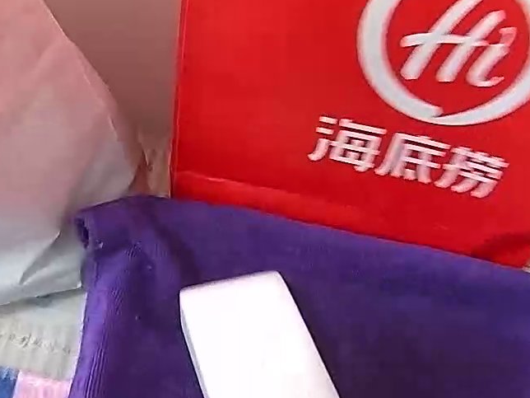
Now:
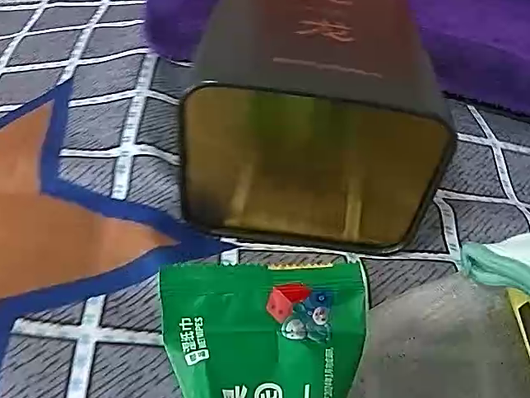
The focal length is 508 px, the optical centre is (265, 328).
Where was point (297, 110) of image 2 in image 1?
out of view
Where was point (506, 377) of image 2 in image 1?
out of view
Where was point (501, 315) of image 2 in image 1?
out of view
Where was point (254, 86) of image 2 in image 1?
out of view
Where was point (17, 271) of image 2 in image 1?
out of view
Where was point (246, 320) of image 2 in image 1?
out of view
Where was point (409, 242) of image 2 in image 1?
out of view
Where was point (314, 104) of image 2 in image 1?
out of view
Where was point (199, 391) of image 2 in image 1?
out of view
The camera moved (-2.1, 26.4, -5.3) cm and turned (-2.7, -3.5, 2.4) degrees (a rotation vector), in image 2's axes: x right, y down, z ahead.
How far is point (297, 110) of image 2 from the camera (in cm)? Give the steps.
Match in image 1: out of view, so can't triangulate
Estimated depth: about 12.8 cm
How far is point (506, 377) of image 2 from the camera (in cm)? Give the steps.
Match in image 1: out of view, so can't triangulate
Estimated depth: about 15.6 cm
